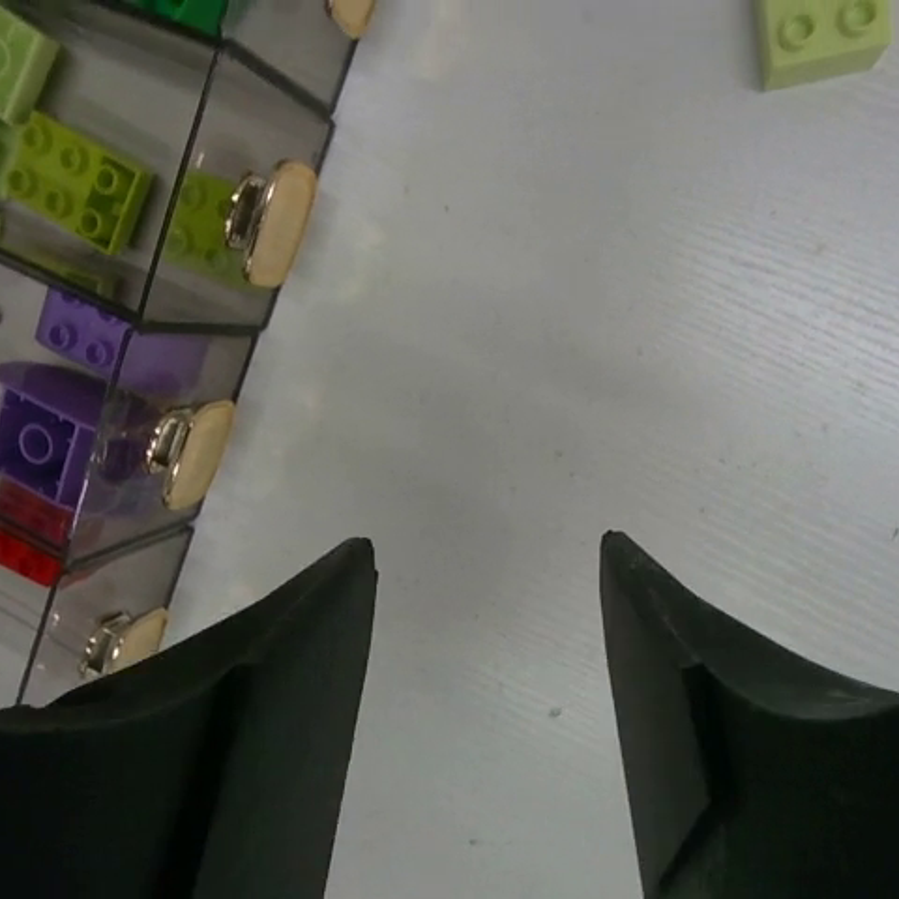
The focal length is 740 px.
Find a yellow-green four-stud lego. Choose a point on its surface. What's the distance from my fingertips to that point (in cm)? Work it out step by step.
Where the fingertips would meet: at (487, 550), depth ≈ 14.9 cm
Yellow-green four-stud lego: at (811, 38), depth ≈ 20.2 cm
Ahead = object depth - fingertip depth = 20.2 - 14.9 = 5.3 cm
Right of the fingertips ≈ 8.7 cm
Down from the fingertips ≈ -13.4 cm
Straight-line distance = sqrt(ahead^2 + right^2 + down^2) = sqrt(5.3^2 + 8.7^2 + (-13.4)^2) = 16.8 cm
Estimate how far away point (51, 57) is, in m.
0.25
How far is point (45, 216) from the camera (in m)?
0.26
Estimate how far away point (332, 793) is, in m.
0.11
